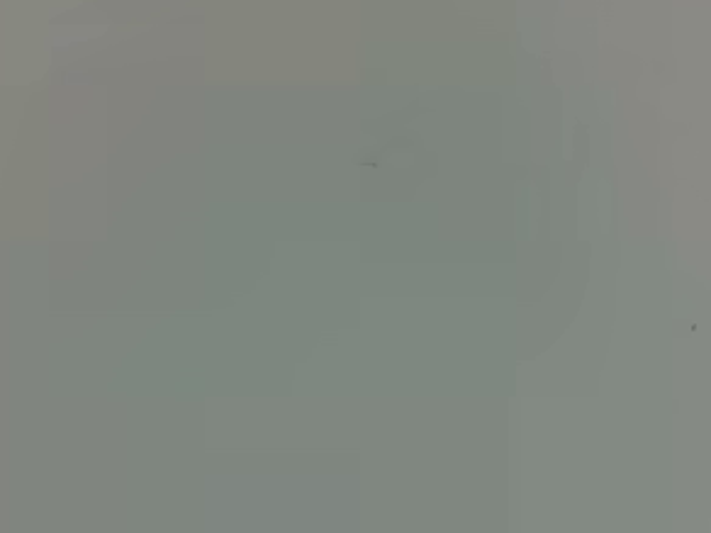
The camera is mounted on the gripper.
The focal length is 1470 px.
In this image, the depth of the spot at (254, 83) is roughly 19.9 in.
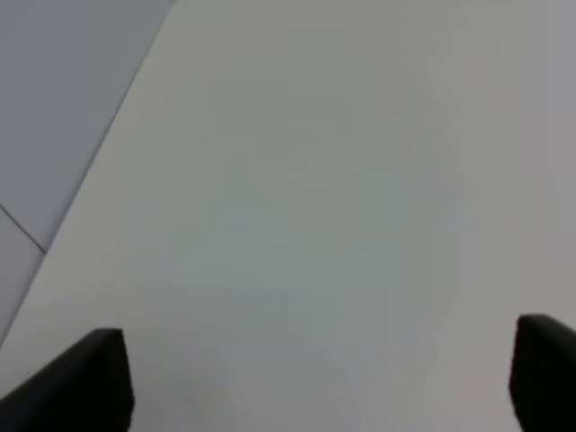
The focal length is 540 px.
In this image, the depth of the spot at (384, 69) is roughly 21.4 in.
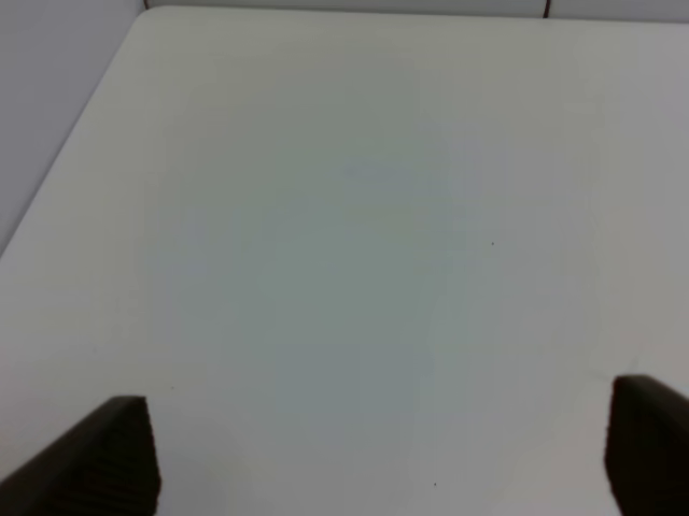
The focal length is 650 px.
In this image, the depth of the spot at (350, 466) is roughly 13.1 in.
